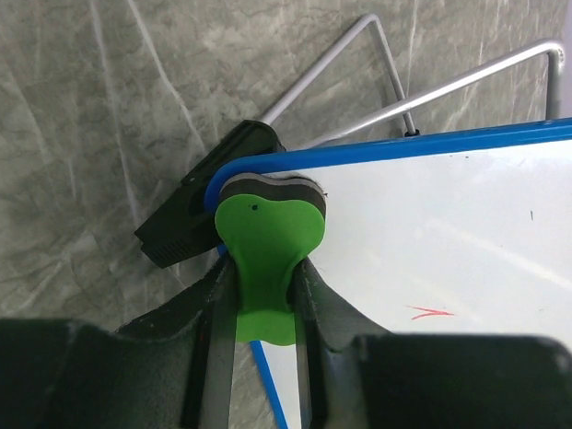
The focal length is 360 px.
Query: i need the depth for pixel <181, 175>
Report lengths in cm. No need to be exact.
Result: 15 centimeters
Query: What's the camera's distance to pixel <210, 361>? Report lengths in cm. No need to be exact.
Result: 8 centimeters
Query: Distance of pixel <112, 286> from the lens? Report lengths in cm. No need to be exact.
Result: 14 centimeters
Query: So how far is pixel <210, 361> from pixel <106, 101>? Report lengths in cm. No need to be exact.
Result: 10 centimeters
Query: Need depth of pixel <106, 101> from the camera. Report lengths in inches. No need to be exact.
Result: 5 inches
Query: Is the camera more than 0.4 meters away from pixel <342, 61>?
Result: no
